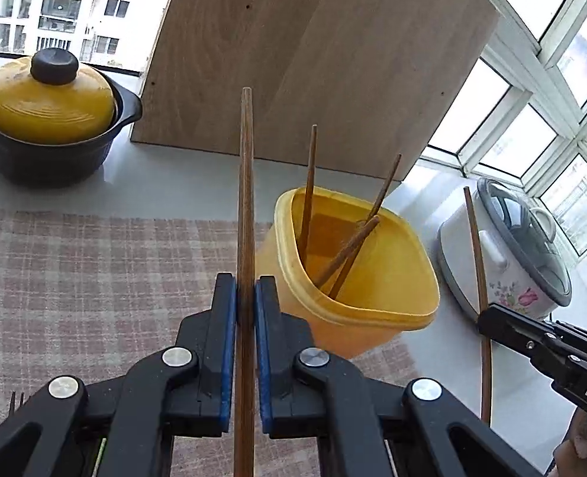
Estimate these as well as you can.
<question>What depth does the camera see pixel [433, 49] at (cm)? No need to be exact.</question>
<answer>52</answer>
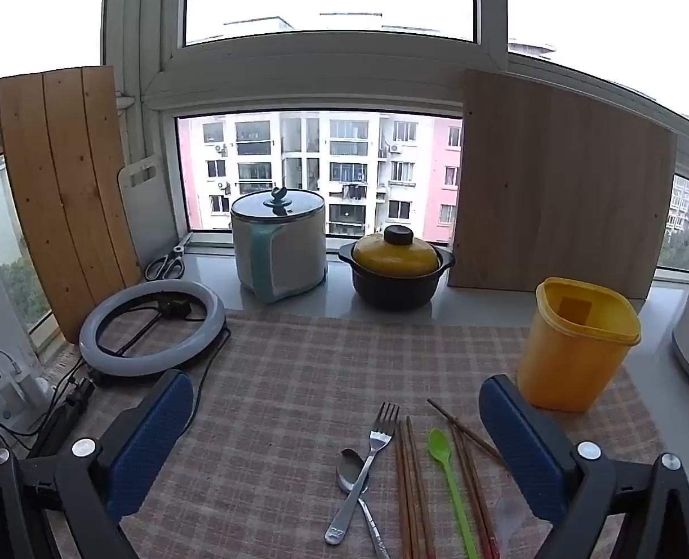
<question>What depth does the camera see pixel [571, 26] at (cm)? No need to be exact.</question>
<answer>48</answer>
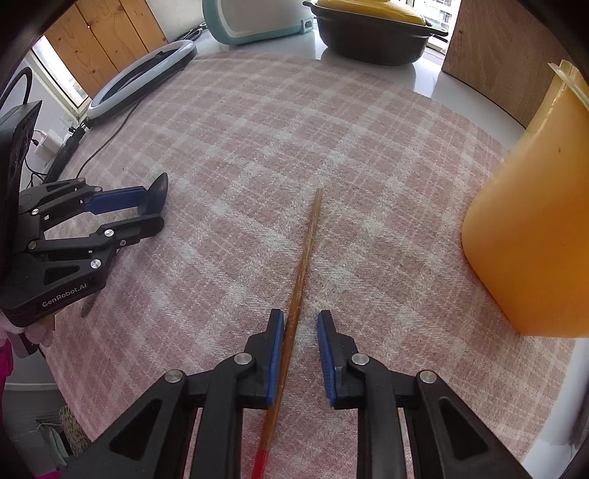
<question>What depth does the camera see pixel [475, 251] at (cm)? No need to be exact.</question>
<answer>11</answer>
